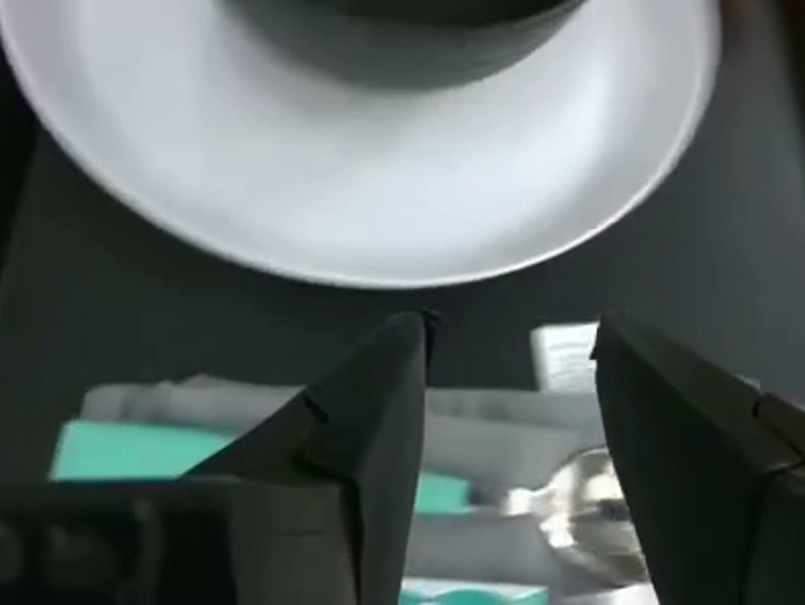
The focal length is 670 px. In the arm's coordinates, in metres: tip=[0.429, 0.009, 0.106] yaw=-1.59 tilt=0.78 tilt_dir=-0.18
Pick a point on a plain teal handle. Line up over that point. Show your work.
Plain teal handle: at (109, 450)
Going straight down, the gripper lands at: (442, 435)
Error right in the picture ≈ -0.094 m
Error up in the picture ≈ -0.008 m
Picture right, in the arm's axes = (cos(yaw), sin(yaw)) = (cos(-1.59), sin(-1.59)) = (-0.019, -1.000)
Picture up, in the arm's axes = (-sin(yaw), cos(yaw)) = (1.000, -0.019)
Move = error right × picture right + error up × picture up = -0.094 × (-0.019, -1.000) + (-0.008) × (1.000, -0.019) = (-0.006, 0.094) m
New position = tip + move = (0.429, 0.009) + (-0.006, 0.094) = (0.423, 0.103) m
Length of the move = √((-0.006)² + 0.094²) = 0.094 m
Already lined up (within 0.02 m)? 0.094 ≥ 0.02, so no
